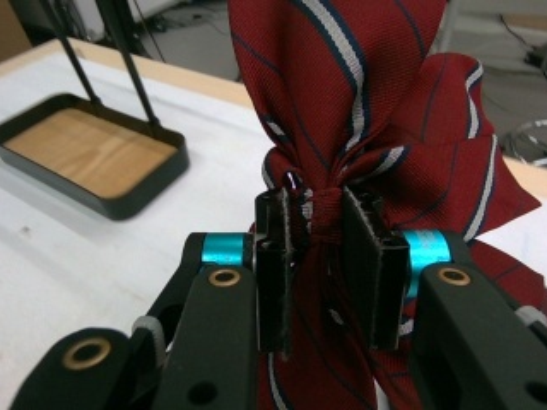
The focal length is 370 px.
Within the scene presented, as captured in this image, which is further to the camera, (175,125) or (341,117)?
(175,125)

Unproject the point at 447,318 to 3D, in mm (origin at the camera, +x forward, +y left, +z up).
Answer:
(60, -28, -18)

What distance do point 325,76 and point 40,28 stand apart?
2591 mm

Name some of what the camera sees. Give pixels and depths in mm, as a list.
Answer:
- dark red necktie (359,110): 101 mm

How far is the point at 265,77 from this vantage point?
0.104 metres

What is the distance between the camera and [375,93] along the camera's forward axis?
0.098 meters

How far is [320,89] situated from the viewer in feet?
0.317

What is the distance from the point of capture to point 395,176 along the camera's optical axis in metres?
0.113

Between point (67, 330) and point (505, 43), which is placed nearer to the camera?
point (67, 330)

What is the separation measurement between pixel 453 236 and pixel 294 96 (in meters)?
0.054

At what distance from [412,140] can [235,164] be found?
26.1 centimetres

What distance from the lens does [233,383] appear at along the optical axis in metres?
0.047

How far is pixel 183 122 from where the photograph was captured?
42.1 centimetres

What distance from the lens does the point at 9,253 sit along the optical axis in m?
0.302

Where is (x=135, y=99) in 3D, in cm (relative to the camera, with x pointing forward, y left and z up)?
(46.1, 17.1, 13.1)

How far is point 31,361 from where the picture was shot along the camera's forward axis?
241 millimetres

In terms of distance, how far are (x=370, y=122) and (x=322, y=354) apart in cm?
6.7
